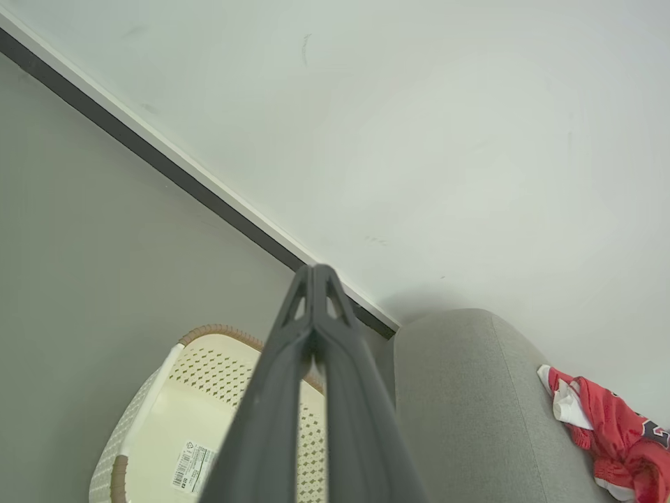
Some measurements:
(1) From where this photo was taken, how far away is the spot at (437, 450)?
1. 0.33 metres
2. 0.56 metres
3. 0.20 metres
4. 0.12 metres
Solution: 2. 0.56 metres
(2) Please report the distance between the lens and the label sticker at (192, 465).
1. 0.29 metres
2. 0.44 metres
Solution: 2. 0.44 metres
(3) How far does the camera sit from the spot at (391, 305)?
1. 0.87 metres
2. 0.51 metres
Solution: 1. 0.87 metres
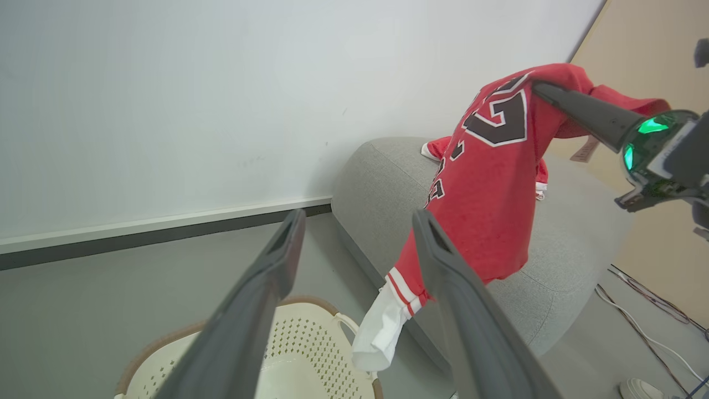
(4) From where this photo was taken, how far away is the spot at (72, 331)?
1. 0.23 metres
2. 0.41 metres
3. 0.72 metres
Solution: 2. 0.41 metres
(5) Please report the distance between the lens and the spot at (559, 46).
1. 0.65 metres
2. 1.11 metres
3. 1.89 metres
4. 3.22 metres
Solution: 2. 1.11 metres
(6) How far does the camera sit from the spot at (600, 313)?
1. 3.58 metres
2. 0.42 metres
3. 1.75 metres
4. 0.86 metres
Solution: 4. 0.86 metres
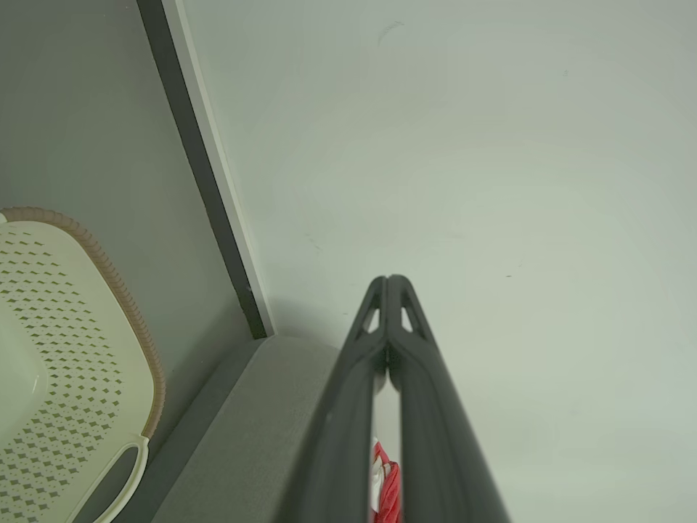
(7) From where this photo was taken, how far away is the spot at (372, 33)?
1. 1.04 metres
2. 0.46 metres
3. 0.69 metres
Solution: 2. 0.46 metres
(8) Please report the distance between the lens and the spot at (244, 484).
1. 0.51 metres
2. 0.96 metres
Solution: 1. 0.51 metres
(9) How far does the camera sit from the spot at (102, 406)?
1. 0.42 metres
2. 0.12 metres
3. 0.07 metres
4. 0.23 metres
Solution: 1. 0.42 metres
